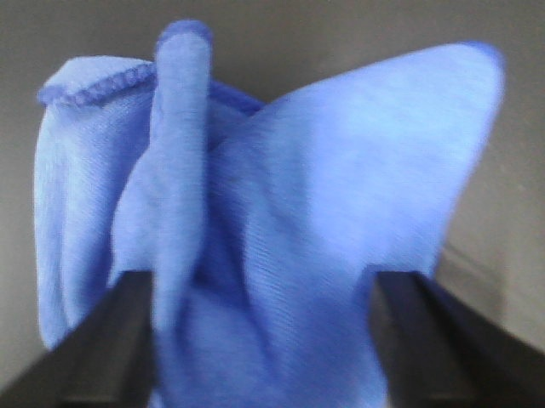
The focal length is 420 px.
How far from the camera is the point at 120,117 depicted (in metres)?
0.131

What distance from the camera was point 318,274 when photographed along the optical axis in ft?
0.414

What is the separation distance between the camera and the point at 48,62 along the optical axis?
6.01 inches

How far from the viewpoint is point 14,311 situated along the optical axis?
0.162 meters

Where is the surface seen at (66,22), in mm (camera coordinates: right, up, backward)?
(-74, 60, -153)

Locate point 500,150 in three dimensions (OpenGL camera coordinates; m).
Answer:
(0.078, 0.014, -0.146)

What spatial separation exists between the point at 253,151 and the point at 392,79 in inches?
2.01

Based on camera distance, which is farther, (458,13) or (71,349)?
(458,13)

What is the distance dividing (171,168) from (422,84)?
0.270 ft

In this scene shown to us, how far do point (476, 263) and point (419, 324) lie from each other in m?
0.065

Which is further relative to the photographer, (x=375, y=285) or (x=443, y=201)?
(x=443, y=201)

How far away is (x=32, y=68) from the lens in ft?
0.500

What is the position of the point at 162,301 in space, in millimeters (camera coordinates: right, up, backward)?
(-28, -29, -110)

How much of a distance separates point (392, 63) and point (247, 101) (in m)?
0.050

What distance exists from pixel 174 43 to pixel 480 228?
4.51 inches

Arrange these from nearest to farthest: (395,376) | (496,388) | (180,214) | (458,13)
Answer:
(496,388) → (395,376) → (180,214) → (458,13)

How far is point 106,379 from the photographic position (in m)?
0.074

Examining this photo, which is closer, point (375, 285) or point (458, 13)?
point (375, 285)

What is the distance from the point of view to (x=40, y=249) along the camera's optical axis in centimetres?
13.2

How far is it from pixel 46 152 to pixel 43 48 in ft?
0.152

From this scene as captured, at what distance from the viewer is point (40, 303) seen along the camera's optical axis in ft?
0.438

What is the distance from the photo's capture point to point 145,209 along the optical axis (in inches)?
4.59

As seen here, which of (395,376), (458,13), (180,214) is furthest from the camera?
(458,13)
